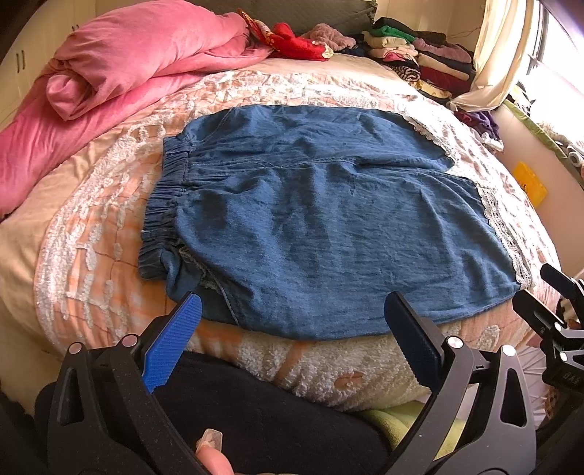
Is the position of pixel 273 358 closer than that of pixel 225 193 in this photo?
Yes

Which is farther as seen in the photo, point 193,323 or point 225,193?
point 225,193

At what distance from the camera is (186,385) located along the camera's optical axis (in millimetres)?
124

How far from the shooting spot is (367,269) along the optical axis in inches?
7.53

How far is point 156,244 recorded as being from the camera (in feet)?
0.547

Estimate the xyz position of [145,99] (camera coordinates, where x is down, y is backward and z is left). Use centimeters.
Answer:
(-33.7, -40.3, 36.8)

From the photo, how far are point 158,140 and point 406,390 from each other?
474 mm

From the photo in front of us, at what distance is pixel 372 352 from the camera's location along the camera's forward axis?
16.7cm

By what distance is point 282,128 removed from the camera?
30.1 cm

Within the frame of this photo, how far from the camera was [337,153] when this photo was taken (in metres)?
0.262

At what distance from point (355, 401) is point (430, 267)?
0.154 meters

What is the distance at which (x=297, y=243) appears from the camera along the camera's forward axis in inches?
7.52

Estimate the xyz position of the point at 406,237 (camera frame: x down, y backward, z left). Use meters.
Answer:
(0.004, -0.212, -0.119)

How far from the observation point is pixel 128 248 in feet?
0.594

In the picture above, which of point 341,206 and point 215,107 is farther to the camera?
point 215,107

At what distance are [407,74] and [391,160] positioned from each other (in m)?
1.566

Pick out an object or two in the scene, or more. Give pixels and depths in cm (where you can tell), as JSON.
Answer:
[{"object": "rolled pink duvet", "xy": [120, 66]}, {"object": "red garment", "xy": [296, 42], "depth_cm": 76.0}, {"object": "bed", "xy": [91, 234]}]

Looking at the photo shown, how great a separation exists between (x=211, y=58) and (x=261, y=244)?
67.7 cm
